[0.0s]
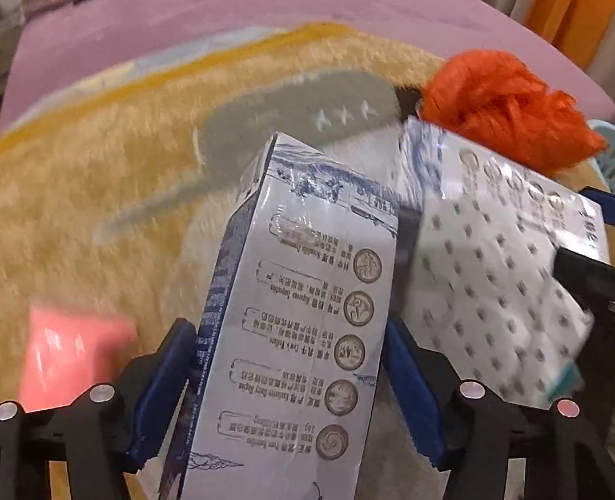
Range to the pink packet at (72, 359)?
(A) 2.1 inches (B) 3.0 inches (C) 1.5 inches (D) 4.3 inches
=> (D)
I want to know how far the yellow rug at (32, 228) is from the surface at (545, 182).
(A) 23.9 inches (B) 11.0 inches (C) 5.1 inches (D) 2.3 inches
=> (B)
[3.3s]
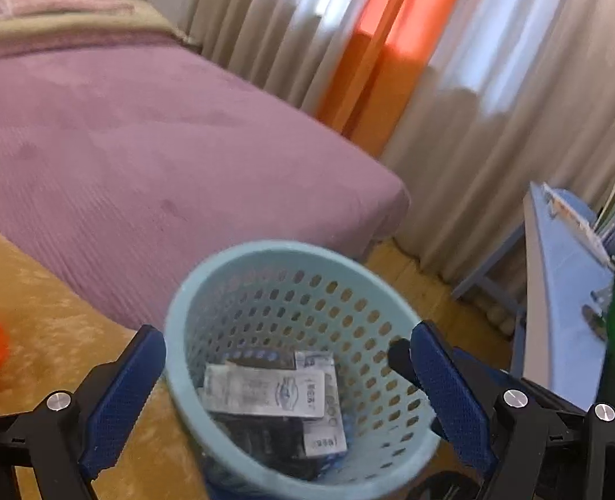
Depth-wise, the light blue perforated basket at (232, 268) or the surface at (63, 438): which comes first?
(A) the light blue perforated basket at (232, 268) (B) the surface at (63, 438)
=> (B)
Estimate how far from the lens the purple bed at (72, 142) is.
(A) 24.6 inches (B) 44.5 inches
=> (A)
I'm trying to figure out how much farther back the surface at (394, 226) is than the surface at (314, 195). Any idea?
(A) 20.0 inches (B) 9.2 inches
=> (A)
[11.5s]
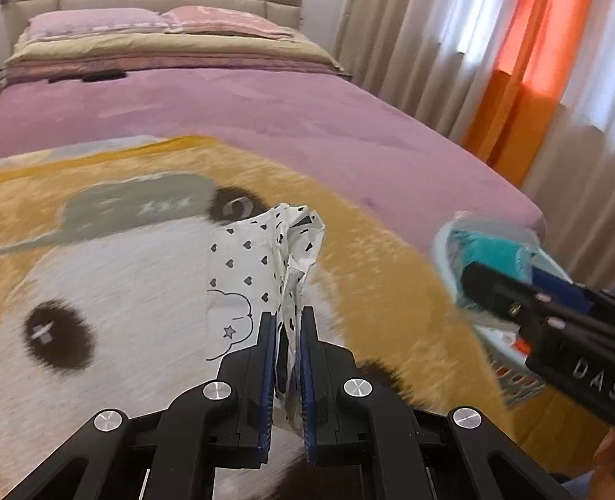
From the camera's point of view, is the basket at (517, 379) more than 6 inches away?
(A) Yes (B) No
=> (A)
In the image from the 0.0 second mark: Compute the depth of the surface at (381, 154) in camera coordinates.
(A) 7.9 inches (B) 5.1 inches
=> (A)
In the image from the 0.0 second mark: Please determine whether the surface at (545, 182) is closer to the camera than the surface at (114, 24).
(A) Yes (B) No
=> (A)
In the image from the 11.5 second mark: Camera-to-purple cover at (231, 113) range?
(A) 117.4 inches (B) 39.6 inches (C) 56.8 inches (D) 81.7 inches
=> (B)
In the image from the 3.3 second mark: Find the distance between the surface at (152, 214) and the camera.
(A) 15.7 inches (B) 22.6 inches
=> (B)
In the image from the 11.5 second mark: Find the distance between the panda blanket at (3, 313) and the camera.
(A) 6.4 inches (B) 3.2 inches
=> (A)
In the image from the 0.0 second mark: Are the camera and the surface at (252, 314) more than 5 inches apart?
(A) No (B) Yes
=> (A)
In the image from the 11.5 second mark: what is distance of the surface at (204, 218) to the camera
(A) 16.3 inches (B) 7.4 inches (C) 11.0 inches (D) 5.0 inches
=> (C)
